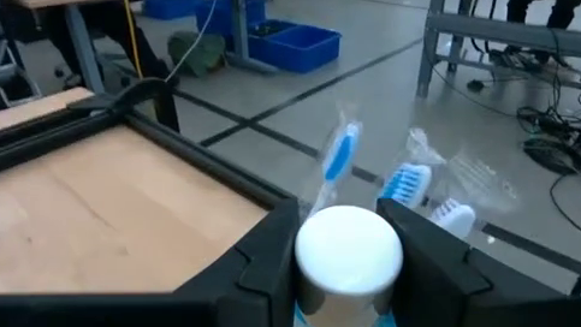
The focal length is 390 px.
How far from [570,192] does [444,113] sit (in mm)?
851

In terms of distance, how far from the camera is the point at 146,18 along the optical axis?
378.8 centimetres

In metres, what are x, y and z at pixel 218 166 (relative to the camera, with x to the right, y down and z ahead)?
(-0.080, 0.003, 0.437)

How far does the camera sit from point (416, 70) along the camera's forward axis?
295.1 centimetres

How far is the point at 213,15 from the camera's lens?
9.892ft

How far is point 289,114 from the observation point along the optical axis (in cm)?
238.1

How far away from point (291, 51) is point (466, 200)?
2.821 metres

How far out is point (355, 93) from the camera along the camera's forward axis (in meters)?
2.619

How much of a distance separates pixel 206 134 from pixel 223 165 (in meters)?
1.814

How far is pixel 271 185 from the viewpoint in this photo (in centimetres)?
40.2

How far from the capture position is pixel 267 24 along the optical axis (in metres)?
3.224

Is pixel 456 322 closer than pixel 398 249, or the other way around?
pixel 456 322

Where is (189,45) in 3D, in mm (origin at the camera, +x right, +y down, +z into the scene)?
(-735, -865, 2810)

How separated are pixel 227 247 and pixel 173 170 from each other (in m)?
0.147

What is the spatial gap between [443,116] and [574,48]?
2.412 feet

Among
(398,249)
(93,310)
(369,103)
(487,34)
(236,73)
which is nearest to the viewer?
(93,310)

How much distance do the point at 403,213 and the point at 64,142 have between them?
524mm

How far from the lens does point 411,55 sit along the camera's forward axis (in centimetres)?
322.4

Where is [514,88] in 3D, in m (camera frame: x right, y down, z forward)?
(1.567, -0.526, 2.651)

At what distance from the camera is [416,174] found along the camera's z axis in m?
0.169

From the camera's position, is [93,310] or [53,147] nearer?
[93,310]

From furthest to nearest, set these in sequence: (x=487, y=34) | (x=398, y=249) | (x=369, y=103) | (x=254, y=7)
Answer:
(x=254, y=7), (x=369, y=103), (x=487, y=34), (x=398, y=249)

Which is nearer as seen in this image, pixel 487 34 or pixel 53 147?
pixel 53 147
